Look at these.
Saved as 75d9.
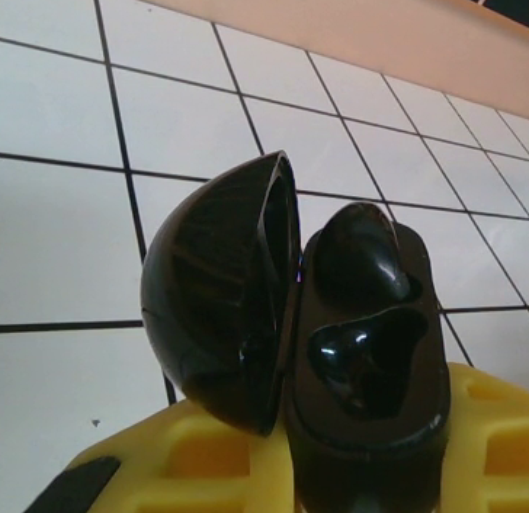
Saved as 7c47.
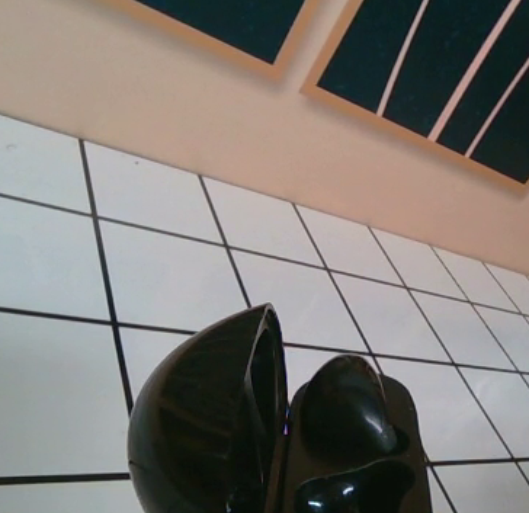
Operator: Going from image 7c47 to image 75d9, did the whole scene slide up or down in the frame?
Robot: up
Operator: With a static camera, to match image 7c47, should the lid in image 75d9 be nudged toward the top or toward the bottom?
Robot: toward the bottom
